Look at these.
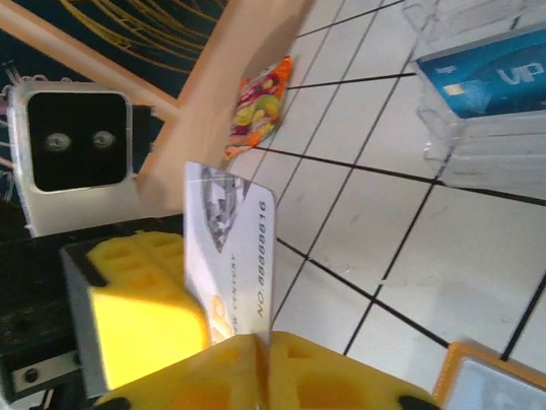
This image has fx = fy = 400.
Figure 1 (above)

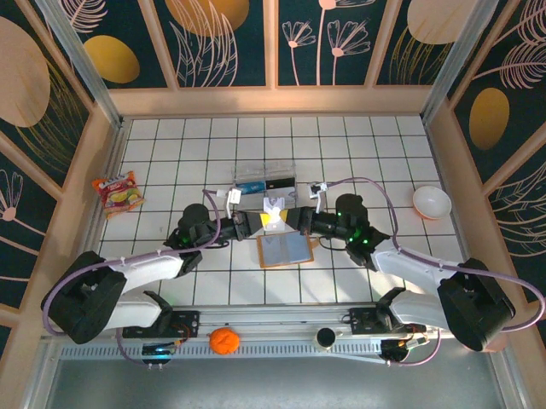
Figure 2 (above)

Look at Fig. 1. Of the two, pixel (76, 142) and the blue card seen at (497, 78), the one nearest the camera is pixel (76, 142).
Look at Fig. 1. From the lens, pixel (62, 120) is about 158 mm away.
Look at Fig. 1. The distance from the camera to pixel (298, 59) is 618 mm.
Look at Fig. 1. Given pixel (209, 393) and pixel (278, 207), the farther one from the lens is pixel (278, 207).
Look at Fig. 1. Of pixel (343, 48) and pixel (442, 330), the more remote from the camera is pixel (343, 48).
